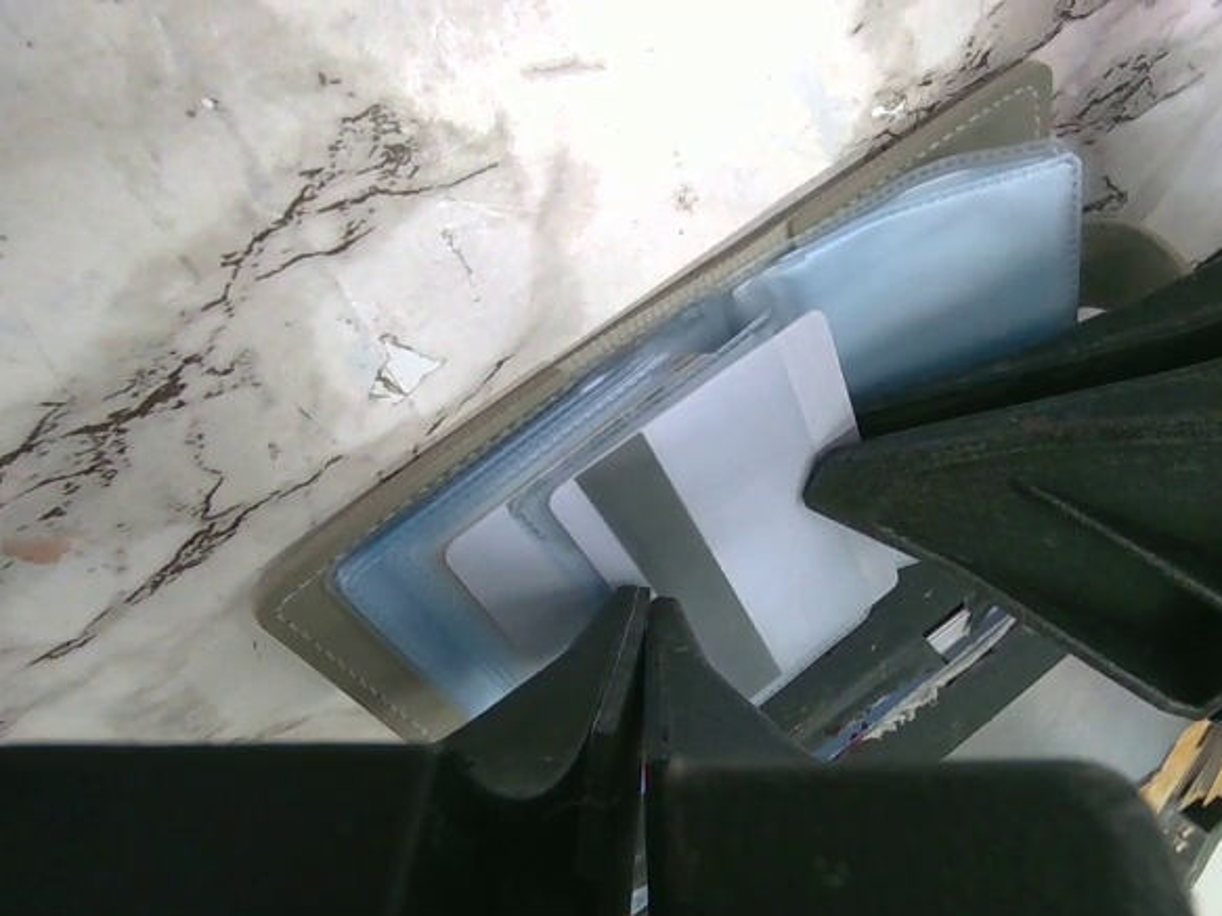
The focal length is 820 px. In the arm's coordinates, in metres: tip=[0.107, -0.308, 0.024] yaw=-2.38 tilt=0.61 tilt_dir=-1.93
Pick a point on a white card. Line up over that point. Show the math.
White card: pixel (734, 493)
Going straight down, the gripper lands at: (605, 575)
Gap right in the image ~ 0.024 m
Gap up in the image ~ 0.016 m
Image right, in the arm's axes = (cos(yaw), sin(yaw)) = (cos(-2.38), sin(-2.38)) = (-0.724, -0.690)
Image up, in the arm's axes = (-sin(yaw), cos(yaw)) = (0.690, -0.724)
Move = gap right * image right + gap up * image up = 0.024 * (-0.724, -0.690) + 0.016 * (0.690, -0.724) = (-0.006, -0.028) m
New position = tip + move = (0.107, -0.308) + (-0.006, -0.028) = (0.101, -0.336) m
Distance to move = sqrt((-0.006)**2 + (-0.028)**2) = 0.029 m
Lined up before moving (within 0.02 m)? 0.029 >= 0.02, so no
